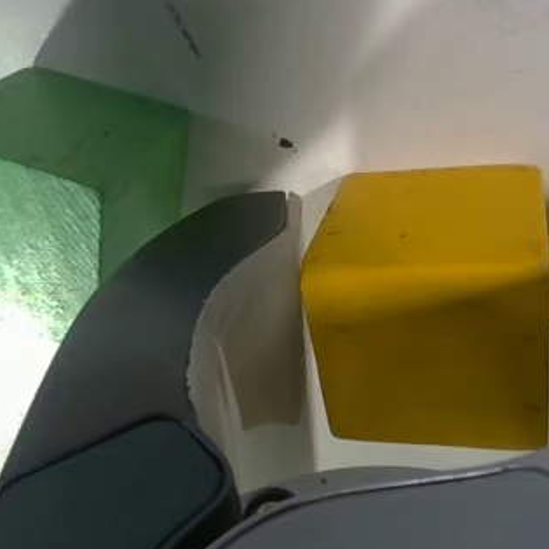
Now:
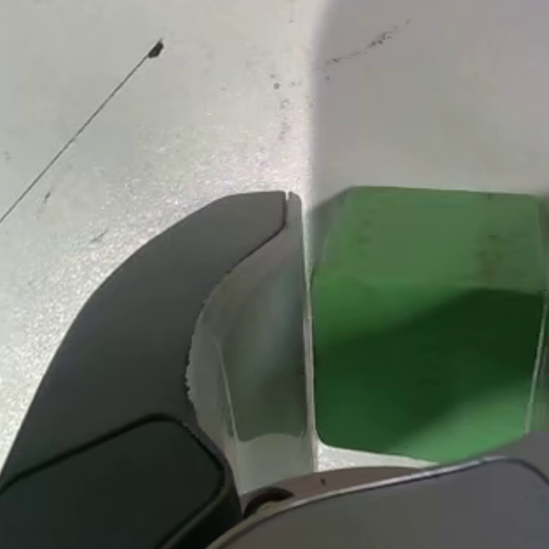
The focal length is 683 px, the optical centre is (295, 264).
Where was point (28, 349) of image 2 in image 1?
out of view
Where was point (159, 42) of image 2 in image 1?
out of view
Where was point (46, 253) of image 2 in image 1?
out of view
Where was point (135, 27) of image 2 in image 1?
out of view
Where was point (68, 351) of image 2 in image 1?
on the gripper
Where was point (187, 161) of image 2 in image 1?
out of view
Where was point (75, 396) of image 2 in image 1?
on the gripper
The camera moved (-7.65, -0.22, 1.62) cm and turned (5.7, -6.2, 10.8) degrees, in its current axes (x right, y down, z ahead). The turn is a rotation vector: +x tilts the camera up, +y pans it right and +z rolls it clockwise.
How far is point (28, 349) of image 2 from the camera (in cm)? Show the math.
Same point in image 1: out of view, so can't triangulate
Depth by eye ~ 20.2 cm
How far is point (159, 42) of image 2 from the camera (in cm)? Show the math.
Same point in image 1: out of view, so can't triangulate
Depth by eye ~ 14.5 cm
